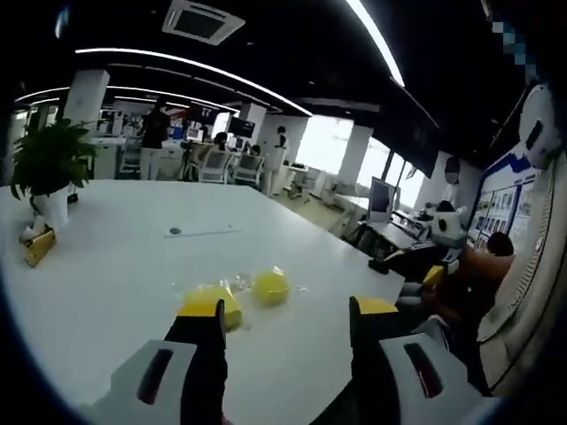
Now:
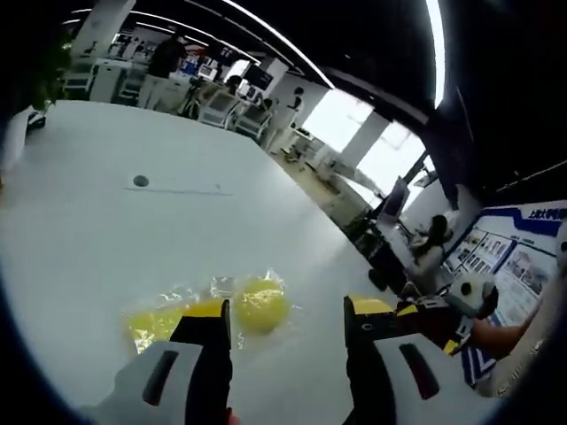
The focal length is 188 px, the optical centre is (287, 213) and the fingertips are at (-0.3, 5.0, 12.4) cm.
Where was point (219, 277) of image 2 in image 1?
[240, 275]
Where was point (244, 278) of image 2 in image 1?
[258, 274]
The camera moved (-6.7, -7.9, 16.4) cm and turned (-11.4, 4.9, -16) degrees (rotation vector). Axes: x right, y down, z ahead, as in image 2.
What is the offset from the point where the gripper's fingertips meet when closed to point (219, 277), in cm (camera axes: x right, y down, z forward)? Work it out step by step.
Same point in image 1: (240, 275)
Lens distortion: small
With the camera's turn undone = (240, 275) rotated by (11.4, -4.9, 16) degrees = (215, 220)
Parallax in y = 220 - 277 = -57 px
Pixels from centre = 220 - 213 = 7 px
Depth = (focal length * move down - pixels from centre * move ahead) / parallax = (188 * (-7.9) - 7 * 16.4) / (-57) = (-1485.2 - 114.8) / (-57) = -1600 / (-57) = 28.1 cm
Right of the camera ≈ -11.2 cm
Down from the camera ≈ 10.6 cm
Offset = (right, down, depth) - fingertips = (-11.2, 10.6, 28.1) - (-0.3, 5.0, 12.4) = (-10.9, 5.6, 15.7) cm
Between the fingers? no
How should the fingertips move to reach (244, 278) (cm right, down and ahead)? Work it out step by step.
Same point in image 1: (258, 274)
Lens distortion: small
With the camera's turn undone = (258, 274) rotated by (11.4, -4.9, 16) degrees = (232, 224)
Parallax in y = 224 - 278 = -54 px
Pixels from centre = 224 - 213 = 11 px
Depth = (focal length * move down - pixels from centre * move ahead) / parallax = (188 * (-7.9) - 11 * 16.4) / (-54) = (-1485.2 - 180.4) / (-54) = -1665.6 / (-54) = 30.8 cm
Right of the camera ≈ -7.5 cm
Down from the camera ≈ 11.5 cm
Offset = (right, down, depth) - fingertips = (-7.5, 11.5, 30.8) - (-0.3, 5.0, 12.4) = (-7.2, 6.5, 18.4) cm
Between the fingers? no
